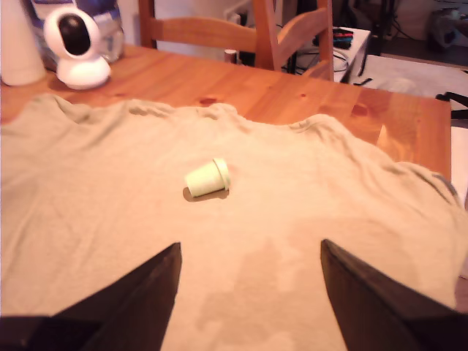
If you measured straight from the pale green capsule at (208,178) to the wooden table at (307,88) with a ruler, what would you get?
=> 296 millimeters
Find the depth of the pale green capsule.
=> 332 millimeters
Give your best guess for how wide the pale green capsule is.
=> 30 millimeters
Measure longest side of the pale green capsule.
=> 43 millimeters
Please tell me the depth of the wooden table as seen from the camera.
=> 543 millimeters
